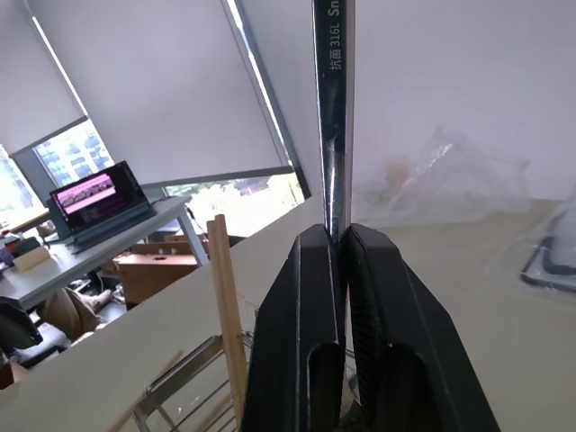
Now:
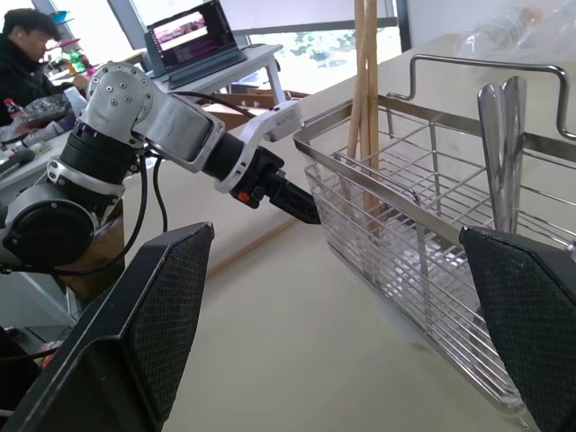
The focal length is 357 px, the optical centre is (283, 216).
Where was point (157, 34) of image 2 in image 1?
[61, 199]
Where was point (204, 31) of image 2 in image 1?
[112, 191]
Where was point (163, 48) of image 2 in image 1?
[68, 211]
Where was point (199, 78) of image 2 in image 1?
[106, 239]
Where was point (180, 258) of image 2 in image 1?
on the gripper
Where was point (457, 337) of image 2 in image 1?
out of view
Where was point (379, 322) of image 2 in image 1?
out of view
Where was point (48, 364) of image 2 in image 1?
on the gripper
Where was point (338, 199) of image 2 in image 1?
out of view
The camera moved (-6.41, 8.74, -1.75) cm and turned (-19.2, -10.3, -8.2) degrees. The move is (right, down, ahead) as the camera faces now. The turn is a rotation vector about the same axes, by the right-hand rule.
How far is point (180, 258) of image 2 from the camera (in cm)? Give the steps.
Same point in image 1: it moves with the camera, so can't triangulate
Depth ~ 7.6 cm
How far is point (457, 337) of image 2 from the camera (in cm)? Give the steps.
Same point in image 1: out of view, so can't triangulate
Depth ~ 22.5 cm
